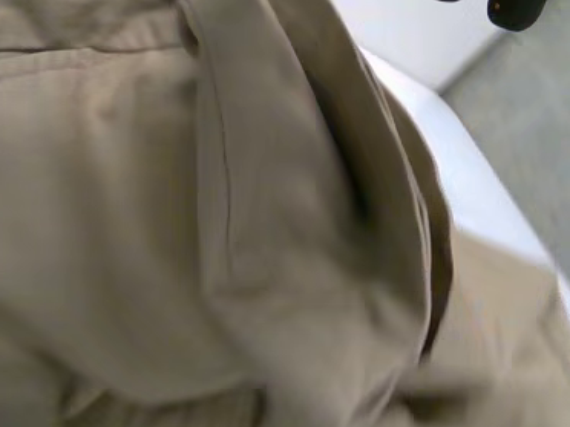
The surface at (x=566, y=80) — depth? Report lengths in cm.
That's 81.1 centimetres.
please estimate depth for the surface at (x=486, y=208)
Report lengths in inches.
29.4 inches or so.
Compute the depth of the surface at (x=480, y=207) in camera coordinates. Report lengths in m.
I'd say 0.738 metres.
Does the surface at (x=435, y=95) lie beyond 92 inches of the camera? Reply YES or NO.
NO.
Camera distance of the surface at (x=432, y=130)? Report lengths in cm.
It's roughly 82.5 centimetres from the lens.
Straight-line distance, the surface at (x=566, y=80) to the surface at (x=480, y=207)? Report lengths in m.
Close to 0.235 metres.
